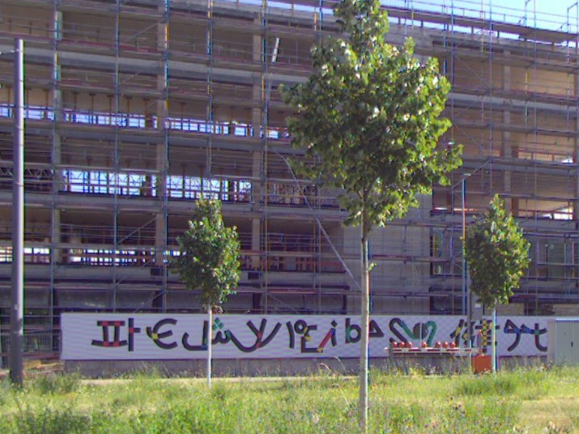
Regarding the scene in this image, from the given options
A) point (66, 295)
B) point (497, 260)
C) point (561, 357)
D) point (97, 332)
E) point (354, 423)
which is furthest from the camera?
point (66, 295)

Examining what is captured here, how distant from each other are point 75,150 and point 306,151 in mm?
40851

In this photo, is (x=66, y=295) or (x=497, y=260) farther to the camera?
(x=66, y=295)

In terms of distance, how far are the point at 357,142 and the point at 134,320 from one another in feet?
95.5

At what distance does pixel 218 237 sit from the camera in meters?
24.5

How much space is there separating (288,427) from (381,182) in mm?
3098

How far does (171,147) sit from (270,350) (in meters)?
14.8

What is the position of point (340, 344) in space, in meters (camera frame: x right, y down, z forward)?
(2.56, 6.11, 39.22)

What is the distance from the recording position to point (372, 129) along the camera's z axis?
9370 millimetres

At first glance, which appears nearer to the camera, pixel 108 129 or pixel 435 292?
pixel 108 129

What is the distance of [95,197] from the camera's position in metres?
44.1

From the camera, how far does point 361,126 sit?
951cm

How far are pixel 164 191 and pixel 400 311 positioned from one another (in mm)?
14210

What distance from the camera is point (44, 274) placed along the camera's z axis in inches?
1686

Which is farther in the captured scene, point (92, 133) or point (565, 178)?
point (565, 178)

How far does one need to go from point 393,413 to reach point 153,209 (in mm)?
33794

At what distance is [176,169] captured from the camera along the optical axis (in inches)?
2107

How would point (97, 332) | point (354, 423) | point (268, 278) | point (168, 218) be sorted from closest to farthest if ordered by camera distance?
point (354, 423) → point (97, 332) → point (268, 278) → point (168, 218)

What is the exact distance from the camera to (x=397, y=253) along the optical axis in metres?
46.7

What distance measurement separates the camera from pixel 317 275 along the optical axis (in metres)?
44.8

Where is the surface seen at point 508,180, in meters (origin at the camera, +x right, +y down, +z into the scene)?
(15.54, -2.41, 56.03)

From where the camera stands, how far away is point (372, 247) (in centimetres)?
4768

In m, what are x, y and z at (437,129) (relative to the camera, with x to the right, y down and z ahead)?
(1.78, -1.00, 9.60)
